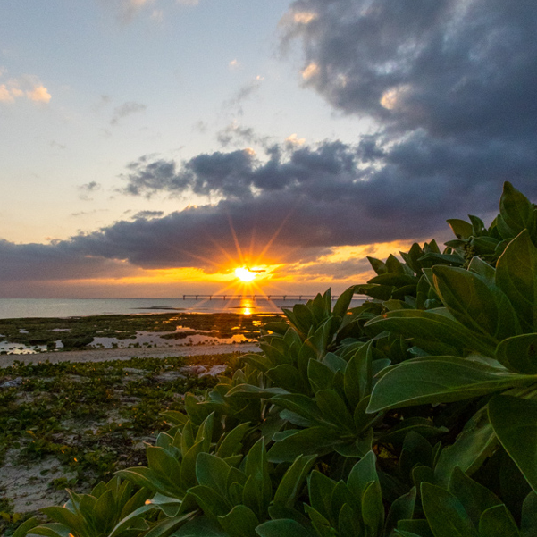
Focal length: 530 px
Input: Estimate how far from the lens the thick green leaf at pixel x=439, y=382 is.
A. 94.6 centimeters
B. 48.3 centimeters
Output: B.
